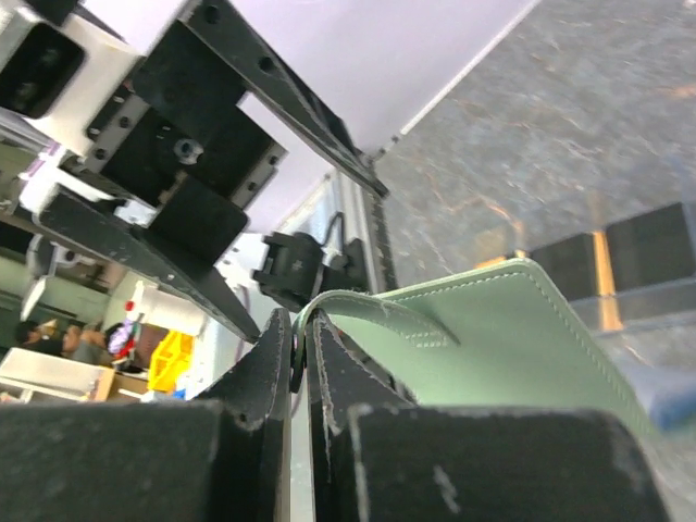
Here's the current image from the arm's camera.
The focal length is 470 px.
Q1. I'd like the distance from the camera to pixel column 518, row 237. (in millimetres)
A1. Somewhere near 482 mm.

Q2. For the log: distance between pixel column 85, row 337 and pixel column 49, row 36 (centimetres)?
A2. About 450.7 cm, straight-line.

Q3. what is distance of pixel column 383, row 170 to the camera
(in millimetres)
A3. Depth: 736 mm.

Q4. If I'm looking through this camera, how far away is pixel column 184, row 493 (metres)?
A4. Around 0.029 m.

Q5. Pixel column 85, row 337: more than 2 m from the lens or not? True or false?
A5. True.

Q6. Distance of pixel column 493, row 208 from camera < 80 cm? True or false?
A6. True.

